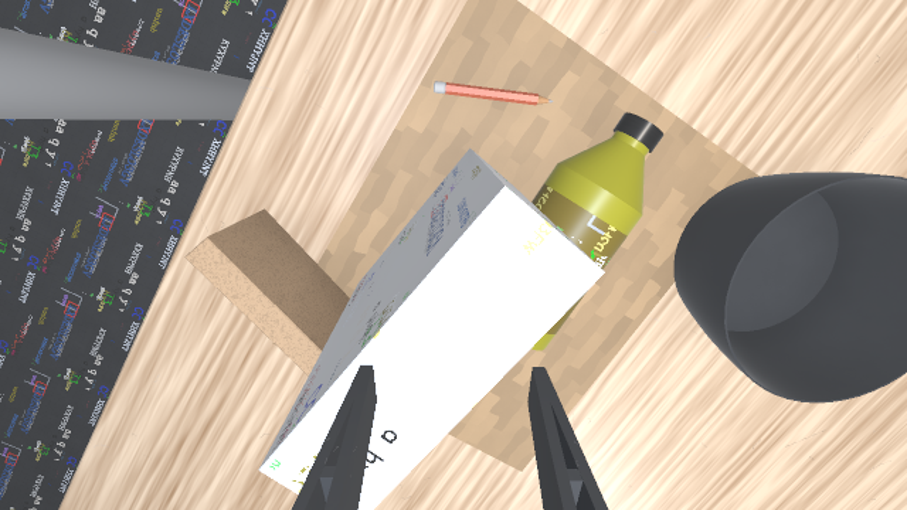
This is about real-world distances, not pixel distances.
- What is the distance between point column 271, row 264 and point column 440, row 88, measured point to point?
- 170 mm
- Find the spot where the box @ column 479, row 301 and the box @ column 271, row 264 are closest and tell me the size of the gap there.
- 15 mm
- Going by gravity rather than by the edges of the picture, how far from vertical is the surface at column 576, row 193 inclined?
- 52°
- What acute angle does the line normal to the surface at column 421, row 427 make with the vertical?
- 0°
